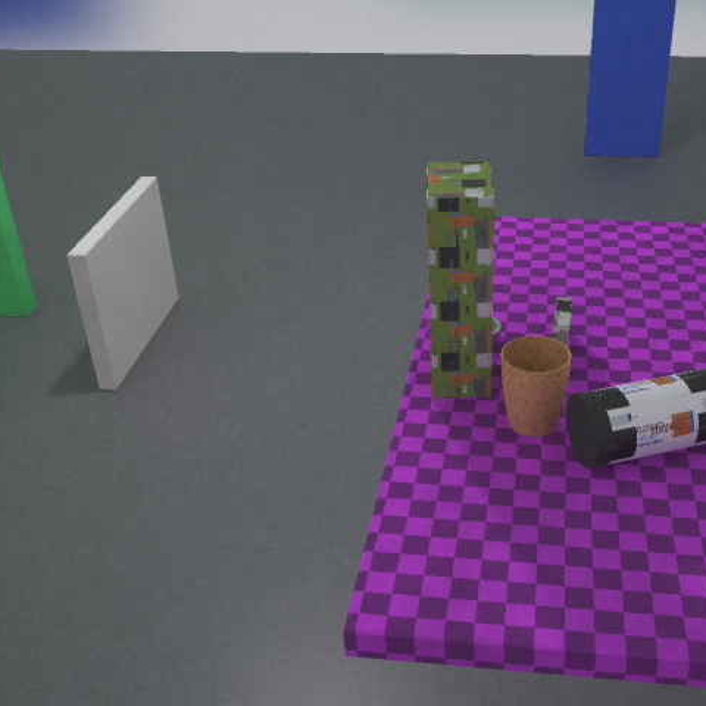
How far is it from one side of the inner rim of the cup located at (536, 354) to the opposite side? 0.06 m
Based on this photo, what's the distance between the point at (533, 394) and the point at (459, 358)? 0.10 m
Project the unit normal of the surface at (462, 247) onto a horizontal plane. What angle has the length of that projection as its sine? 90 deg
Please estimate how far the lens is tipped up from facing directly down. 58 deg
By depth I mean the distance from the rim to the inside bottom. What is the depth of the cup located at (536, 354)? 0.07 m
